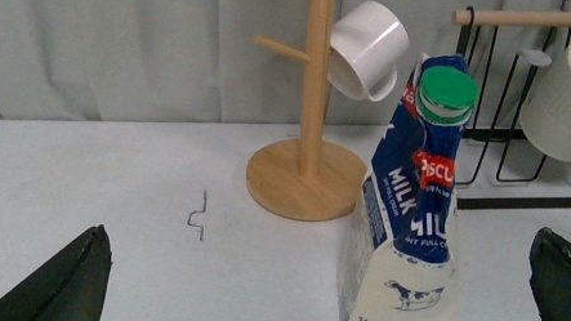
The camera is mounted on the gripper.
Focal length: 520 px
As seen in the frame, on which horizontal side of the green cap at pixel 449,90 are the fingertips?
left
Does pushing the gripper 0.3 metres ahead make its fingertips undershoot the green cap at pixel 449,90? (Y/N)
N
